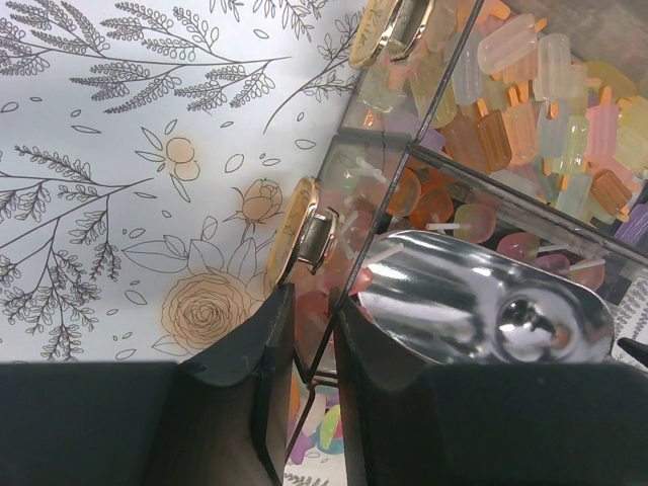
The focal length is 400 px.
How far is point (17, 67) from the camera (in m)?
0.133
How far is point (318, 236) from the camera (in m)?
0.140
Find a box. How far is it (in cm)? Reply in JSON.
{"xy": [334, 232], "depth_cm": 13.7}
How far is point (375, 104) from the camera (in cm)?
14.6
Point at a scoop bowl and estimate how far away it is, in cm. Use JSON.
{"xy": [486, 304], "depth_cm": 17.4}
